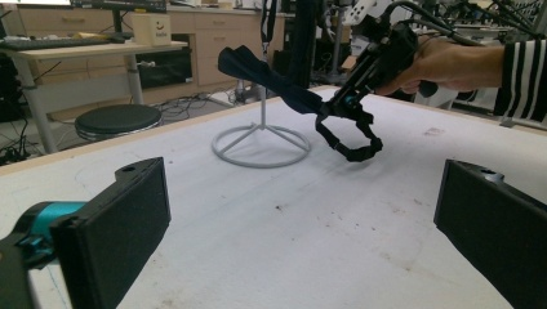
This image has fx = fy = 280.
The depth of the point at [50, 198] is 10.7 inches.
A string stretched from the point at [87, 280] to the point at [367, 232] would measure 9.1 inches.
Between the point at [226, 286] and the point at [444, 134], the one lying at greater depth is the point at [444, 134].
The z-distance from the camera to the point at [87, 280] is 2.2 inches.
Going straight from the point at [194, 137] to the point at [226, 286] covers 10.5 inches.
Looking at the point at [496, 267] and the point at [194, 137], the camera sits closer to the point at [496, 267].
In this image, the depth of the point at [367, 232] is roughly 9.8 inches.
